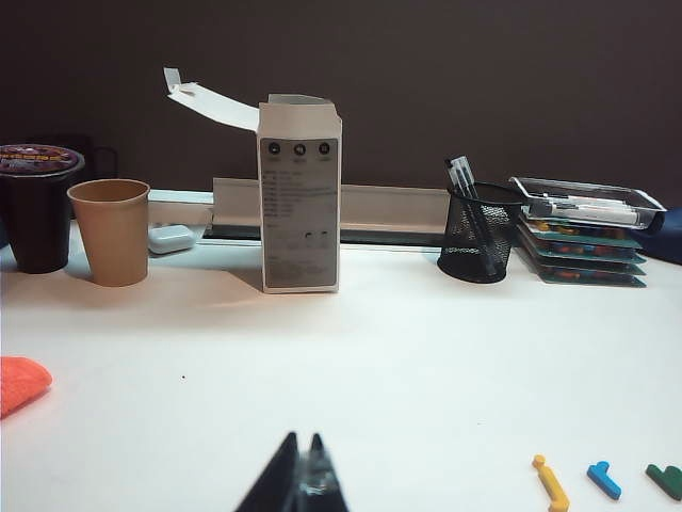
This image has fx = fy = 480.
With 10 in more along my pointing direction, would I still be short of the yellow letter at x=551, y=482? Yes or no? no
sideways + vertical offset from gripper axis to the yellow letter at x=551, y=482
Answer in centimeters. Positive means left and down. -13.4, 19.1
